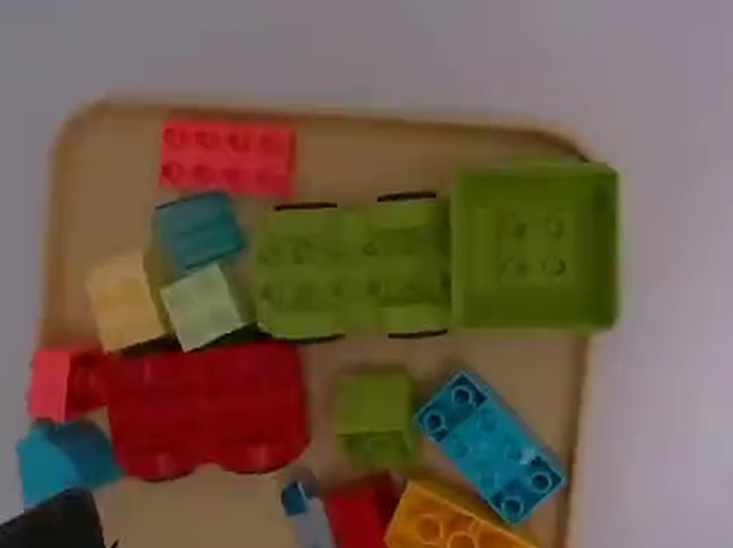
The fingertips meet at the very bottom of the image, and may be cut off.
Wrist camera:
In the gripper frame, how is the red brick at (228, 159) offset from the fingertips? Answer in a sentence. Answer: Using the gripper's own axes, the move from the fingertips to the red brick at (228, 159) is 10.2 centimeters to the left, 2.7 centimeters down and 24.8 centimeters forward.
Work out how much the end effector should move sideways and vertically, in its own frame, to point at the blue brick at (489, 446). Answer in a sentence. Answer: The sideways and vertical offset from the gripper's axis to the blue brick at (489, 446) is 1.7 centimeters to the right and 12.9 centimeters down.
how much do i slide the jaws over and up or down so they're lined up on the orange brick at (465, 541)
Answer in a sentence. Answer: You point straight at the orange brick at (465, 541) after moving 0.7 centimeters to the right and 16.7 centimeters down.
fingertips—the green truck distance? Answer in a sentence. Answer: Measured from the fingertips, the green truck is 21.9 centimeters away.
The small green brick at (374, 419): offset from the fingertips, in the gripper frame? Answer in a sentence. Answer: The TCP reaches the small green brick at (374, 419) after a tool-frame translation of 3.2 centimeters to the left, 11.9 centimeters down and 17.4 centimeters forward.
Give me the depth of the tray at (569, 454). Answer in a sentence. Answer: The tray sits 31.8 centimeters from the camera.
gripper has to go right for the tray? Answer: Yep.
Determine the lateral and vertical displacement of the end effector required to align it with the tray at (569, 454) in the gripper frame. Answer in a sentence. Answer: The sideways and vertical offset from the gripper's axis to the tray at (569, 454) is 5.4 centimeters to the right and 14.2 centimeters down.
